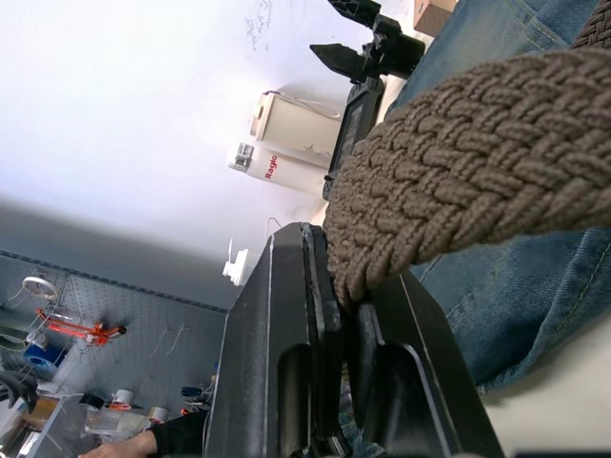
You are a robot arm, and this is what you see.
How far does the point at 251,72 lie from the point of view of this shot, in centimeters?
Roughly 71.2 cm.
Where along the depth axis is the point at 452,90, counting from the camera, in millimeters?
Roughly 63 mm.
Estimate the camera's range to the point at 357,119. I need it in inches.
Roughly 23.6 in.
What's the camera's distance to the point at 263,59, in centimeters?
Roughly 69.3 cm.
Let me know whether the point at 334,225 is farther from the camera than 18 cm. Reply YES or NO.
NO.
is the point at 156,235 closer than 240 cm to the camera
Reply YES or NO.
YES.
